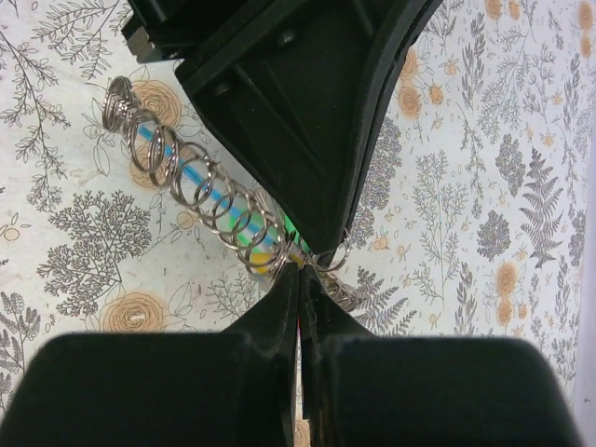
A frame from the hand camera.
Straight-line distance, point [46, 47] to point [325, 198] (cm)? Leave out the unit. Answer: 21
i need the depth for point [149, 287]
Measure in cm. Leave out the unit. Answer: 25
What depth does the camera see point [525, 227] at (cm)? Leave out the unit. Answer: 45
